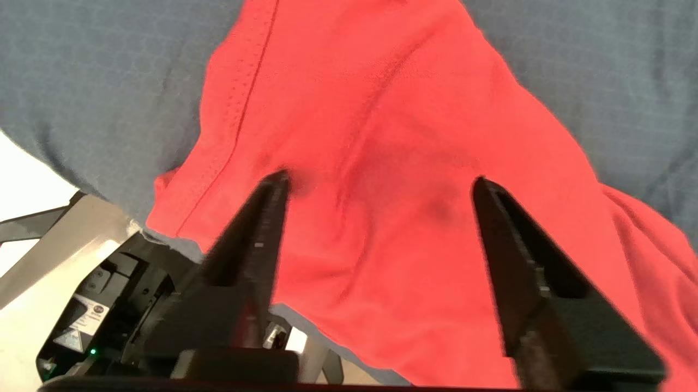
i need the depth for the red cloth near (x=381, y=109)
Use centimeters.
13.1
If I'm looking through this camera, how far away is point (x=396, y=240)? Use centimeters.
14.1
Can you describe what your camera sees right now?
A piece of bright red fabric with a stitched hem lies crumpled across a dark grey-blue, faintly patterned fabric surface. Two dark gripper fingers reach in from the bottom, one on each side, over the red fabric. At the lower left, past the edge of the surface, there is some black equipment with a small green light and a pale label.
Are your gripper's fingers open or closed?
Open
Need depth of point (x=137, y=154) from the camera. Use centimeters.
16.7
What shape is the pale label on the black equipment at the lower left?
Roughly rectangular
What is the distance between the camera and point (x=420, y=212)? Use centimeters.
14.0
